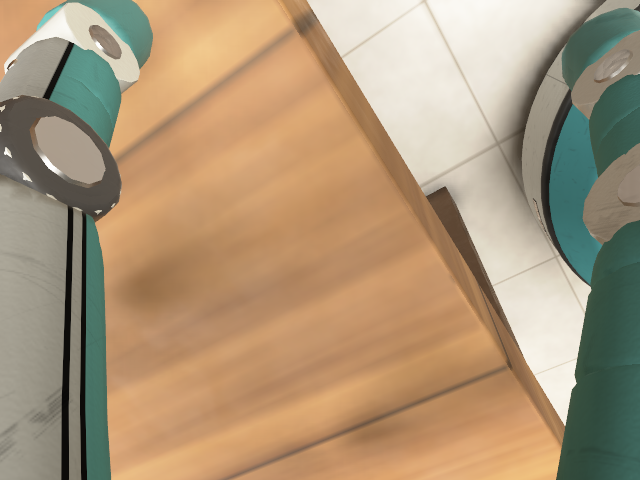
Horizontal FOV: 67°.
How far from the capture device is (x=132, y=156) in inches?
5.97

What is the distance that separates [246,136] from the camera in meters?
0.15

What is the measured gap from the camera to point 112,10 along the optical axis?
0.307ft

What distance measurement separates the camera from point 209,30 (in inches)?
5.22

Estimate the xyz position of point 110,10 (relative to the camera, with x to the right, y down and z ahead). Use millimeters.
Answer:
(-40, -44, 93)

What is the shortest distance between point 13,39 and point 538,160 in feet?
2.66

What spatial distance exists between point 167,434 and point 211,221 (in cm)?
11.0

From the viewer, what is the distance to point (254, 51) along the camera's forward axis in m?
0.13

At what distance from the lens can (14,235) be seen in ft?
0.17

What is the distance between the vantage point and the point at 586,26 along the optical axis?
97mm

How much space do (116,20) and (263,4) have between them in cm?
4.9

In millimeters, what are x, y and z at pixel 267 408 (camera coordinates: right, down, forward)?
(-22, 70, 201)

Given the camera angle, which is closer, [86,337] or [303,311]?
[86,337]

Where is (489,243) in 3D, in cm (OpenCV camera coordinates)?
(36.8, 0.8, 104.7)

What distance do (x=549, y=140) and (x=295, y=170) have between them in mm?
724

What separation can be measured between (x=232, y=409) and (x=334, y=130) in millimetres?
126

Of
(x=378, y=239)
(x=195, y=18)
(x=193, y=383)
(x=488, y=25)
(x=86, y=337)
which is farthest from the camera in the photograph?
(x=488, y=25)

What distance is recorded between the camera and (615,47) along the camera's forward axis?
3.36 inches

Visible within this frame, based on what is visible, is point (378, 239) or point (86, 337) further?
point (378, 239)

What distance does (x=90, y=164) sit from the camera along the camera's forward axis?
6.4 centimetres

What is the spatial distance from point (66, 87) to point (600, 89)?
3.35 inches

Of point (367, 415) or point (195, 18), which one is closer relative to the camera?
point (195, 18)

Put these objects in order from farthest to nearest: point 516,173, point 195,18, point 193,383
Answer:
1. point 516,173
2. point 193,383
3. point 195,18
